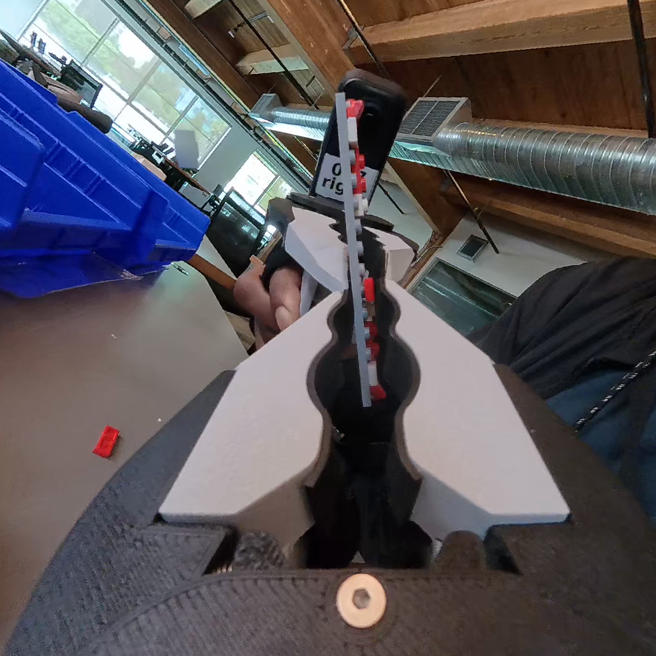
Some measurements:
**Question:** How far is the surface at column 69, row 341 from where the picture was taken? Use inches. Just the number.
**Answer:** 11.9

**Question:** I want to know how far the surface at column 338, row 508 is from the camera. Use inches. Just the number.
**Answer:** 13.4

**Question:** What margin of depth does the surface at column 620, row 251 have over the surface at column 5, row 176? Use inches. Just the number.
**Answer:** 141.9

**Question:** depth check: the surface at column 480, row 114 beyond the surface at column 652, row 338? Return a boolean.
**Answer:** True

**Question:** The surface at column 407, row 49 is how far from the camera? Use inches. Just the number.
**Answer:** 149.0

**Question:** What distance is there between the surface at column 5, row 176 and the surface at column 620, row 251? Use inches. Just the number.
**Answer:** 192.0

**Question:** Length of the straight line joining the surface at column 652, row 338 and the surface at column 69, row 341? Use inches. Just the number.
**Answer:** 17.0

